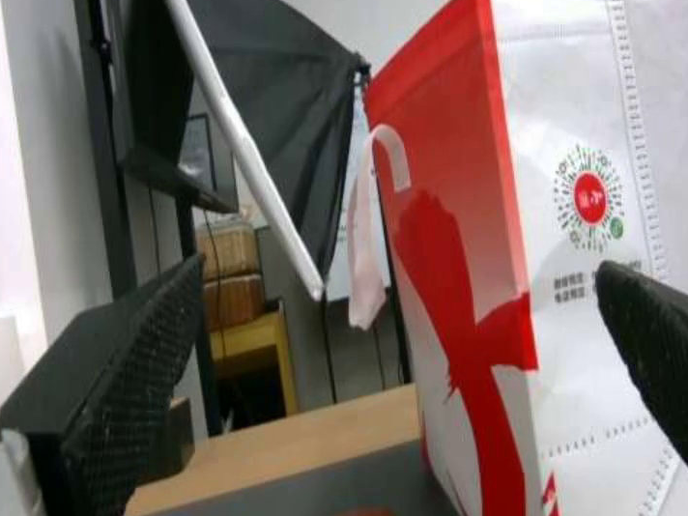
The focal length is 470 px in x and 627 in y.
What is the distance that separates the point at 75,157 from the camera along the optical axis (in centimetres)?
110.8

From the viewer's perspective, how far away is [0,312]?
3.146ft

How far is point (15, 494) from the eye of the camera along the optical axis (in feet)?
0.202

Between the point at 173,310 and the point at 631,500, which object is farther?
the point at 631,500

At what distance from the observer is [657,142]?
29.7 centimetres

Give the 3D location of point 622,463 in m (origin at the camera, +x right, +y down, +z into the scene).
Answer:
(0.181, 0.100, 0.300)

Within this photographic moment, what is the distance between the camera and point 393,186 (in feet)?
1.289

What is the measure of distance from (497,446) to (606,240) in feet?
0.439

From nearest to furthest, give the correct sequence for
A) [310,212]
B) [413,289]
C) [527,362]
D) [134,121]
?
[527,362]
[413,289]
[134,121]
[310,212]

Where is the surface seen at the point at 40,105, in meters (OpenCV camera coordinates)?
(-0.642, -0.242, 1.007)

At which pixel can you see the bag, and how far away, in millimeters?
[687, 141], 299 millimeters

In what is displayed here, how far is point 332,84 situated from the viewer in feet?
4.446

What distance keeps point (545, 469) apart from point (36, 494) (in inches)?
11.51

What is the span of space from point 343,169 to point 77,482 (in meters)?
1.324

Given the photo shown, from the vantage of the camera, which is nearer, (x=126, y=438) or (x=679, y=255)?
(x=126, y=438)

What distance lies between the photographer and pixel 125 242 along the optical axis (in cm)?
103.0

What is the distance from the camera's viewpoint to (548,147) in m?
0.281

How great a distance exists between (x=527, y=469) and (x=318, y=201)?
3.417ft
